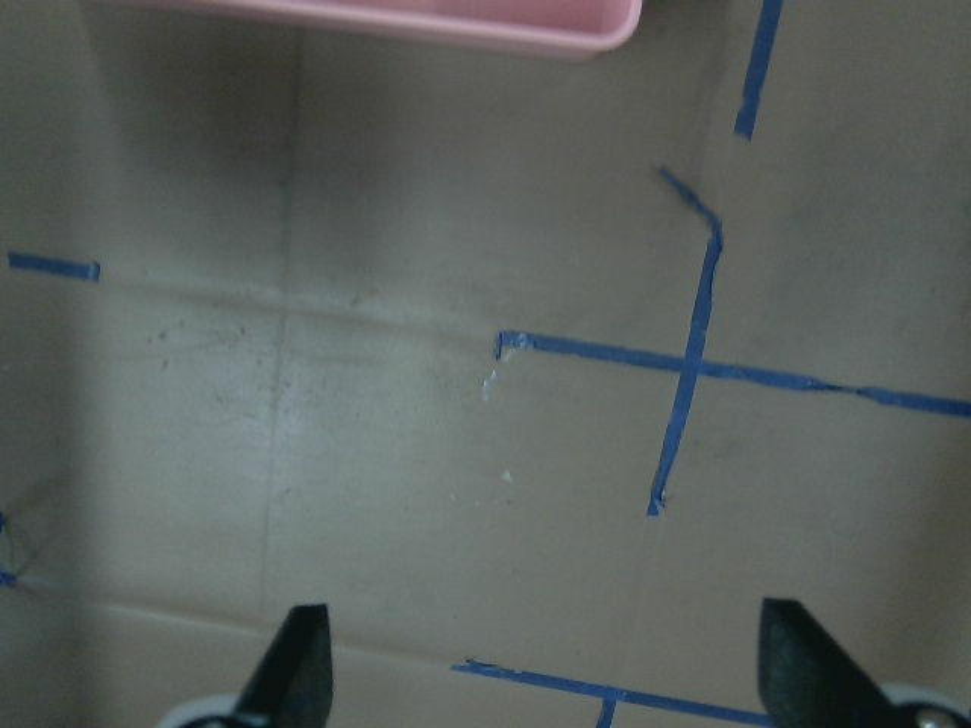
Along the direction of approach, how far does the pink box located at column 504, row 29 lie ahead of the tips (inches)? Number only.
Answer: 6.1
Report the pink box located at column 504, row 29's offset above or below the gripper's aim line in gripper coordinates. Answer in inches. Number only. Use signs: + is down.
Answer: -7.1
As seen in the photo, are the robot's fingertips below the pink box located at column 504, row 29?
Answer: yes
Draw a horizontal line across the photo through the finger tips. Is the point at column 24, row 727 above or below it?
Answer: below
